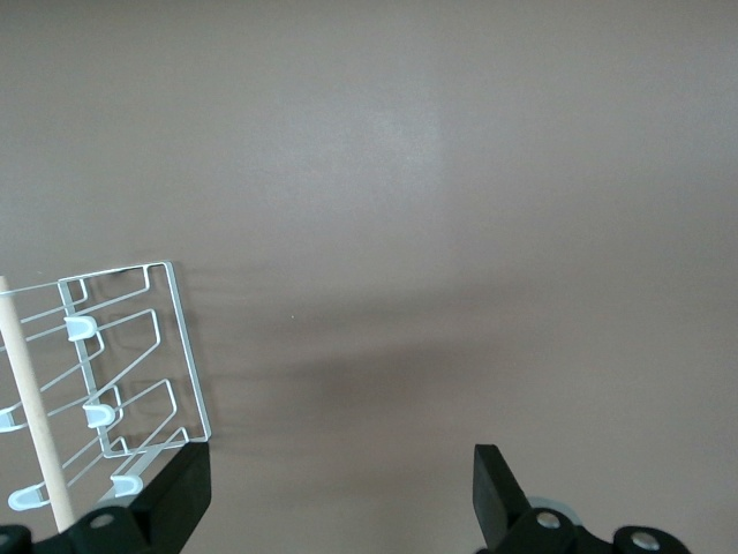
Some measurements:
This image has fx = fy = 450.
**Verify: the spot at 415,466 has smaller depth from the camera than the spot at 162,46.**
no

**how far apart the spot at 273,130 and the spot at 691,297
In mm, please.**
about 527 mm

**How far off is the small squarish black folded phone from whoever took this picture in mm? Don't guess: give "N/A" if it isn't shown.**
N/A

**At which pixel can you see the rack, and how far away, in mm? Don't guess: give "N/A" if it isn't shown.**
173,347, 537 mm

